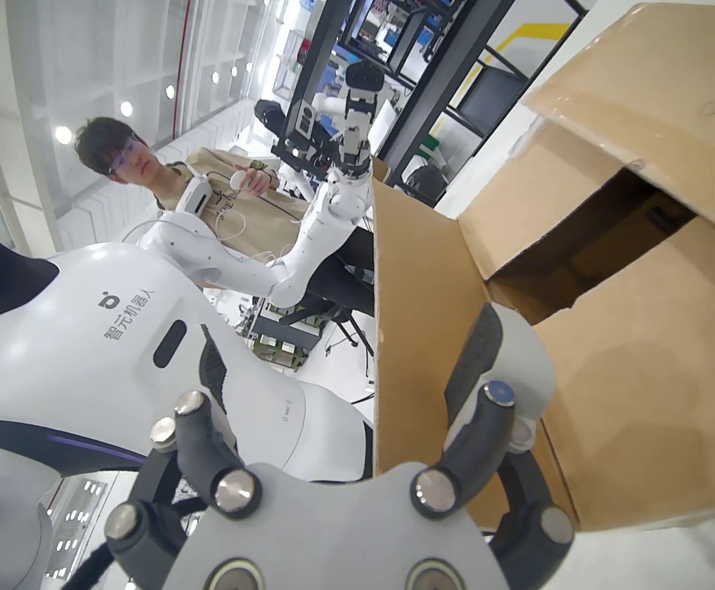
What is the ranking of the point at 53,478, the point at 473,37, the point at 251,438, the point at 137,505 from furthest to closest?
the point at 473,37, the point at 251,438, the point at 53,478, the point at 137,505

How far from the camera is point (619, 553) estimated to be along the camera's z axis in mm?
197

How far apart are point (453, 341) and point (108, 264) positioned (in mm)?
413

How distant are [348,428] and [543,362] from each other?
509 millimetres

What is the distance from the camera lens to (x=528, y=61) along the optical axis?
56.58 inches

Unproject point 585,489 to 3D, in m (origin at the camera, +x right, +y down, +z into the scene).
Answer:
(0.121, 0.094, 0.125)

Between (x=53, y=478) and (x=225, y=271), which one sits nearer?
(x=53, y=478)

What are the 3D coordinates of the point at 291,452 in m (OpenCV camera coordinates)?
(-0.090, 0.256, 0.456)

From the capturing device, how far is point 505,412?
0.067 m

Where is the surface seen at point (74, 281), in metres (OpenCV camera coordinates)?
(-0.317, -0.024, 0.305)

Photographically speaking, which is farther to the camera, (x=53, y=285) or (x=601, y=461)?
(x=53, y=285)

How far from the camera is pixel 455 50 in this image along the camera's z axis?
642 millimetres

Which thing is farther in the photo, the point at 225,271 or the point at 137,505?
the point at 225,271

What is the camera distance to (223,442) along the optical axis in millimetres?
73

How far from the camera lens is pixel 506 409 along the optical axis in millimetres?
68

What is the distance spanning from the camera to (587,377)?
139 mm

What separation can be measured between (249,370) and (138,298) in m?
0.188

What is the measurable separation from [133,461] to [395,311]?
0.364 metres

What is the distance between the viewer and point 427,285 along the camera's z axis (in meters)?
0.202

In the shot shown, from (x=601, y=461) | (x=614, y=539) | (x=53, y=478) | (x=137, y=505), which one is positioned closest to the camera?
(x=137, y=505)

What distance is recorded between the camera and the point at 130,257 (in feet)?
1.185

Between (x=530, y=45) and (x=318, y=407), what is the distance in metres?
2.374
